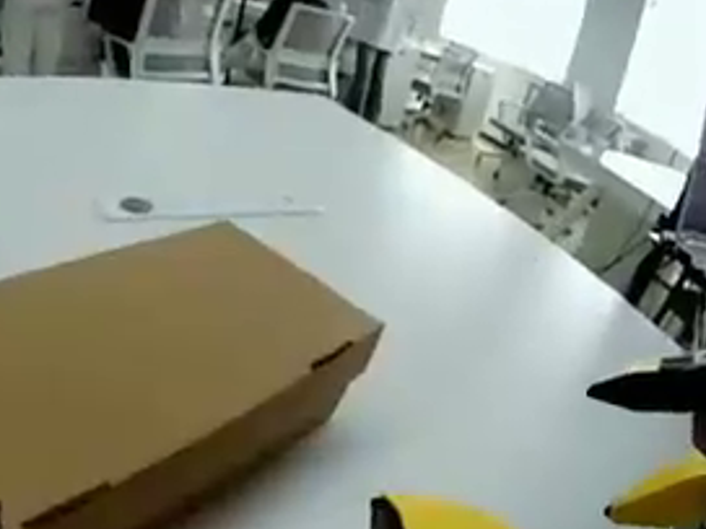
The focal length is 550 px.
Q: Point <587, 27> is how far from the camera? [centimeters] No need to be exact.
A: Approximately 459 cm.
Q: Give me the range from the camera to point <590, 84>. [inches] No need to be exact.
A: Approximately 183 in.
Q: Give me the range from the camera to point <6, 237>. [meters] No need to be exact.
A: Approximately 0.45 m.
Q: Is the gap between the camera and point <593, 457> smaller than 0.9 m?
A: Yes.
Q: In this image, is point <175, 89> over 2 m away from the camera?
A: No.
